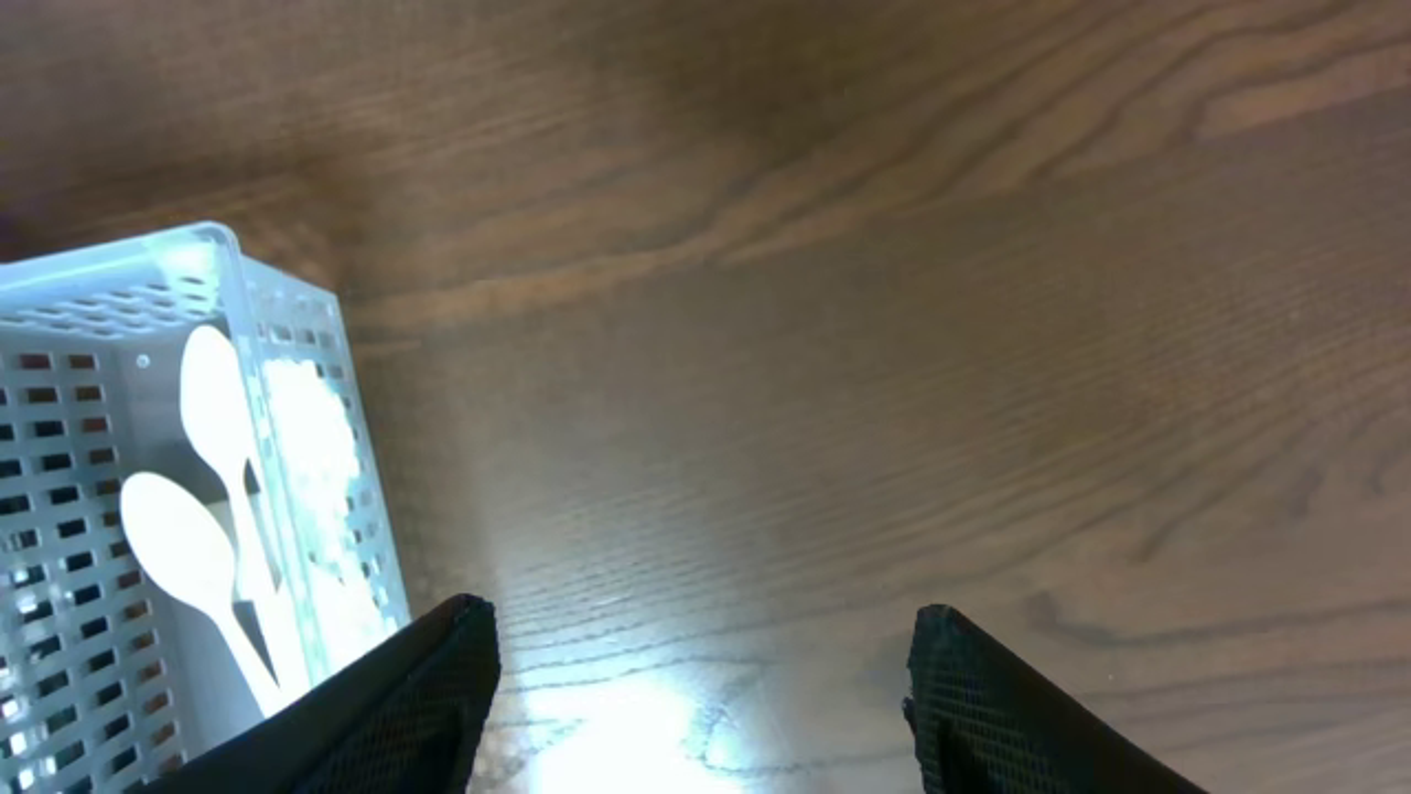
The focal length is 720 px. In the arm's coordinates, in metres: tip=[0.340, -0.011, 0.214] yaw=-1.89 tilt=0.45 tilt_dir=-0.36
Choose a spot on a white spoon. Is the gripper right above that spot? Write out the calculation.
White spoon: at (179, 541)
Where the gripper would land: (689, 483)
Error right in the picture ≈ -0.214 m
Error up in the picture ≈ -0.024 m
Picture right, in the arm's axes = (cos(yaw), sin(yaw)) = (cos(-1.89), sin(-1.89)) = (-0.314, -0.949)
Picture up, in the arm's axes = (-sin(yaw), cos(yaw)) = (0.949, -0.314)
Move = error right · picture right + error up · picture up = -0.214 · (-0.314, -0.949) + (-0.024) · (0.949, -0.314) = (0.044, 0.211) m
New position = tip + move = (0.340, -0.011) + (0.044, 0.211) = (0.384, 0.200) m
Length of the move = √(0.044² + 0.211²) = 0.216 m
Lined up (within 0.02 m)? 0.216 ≥ 0.02, so no
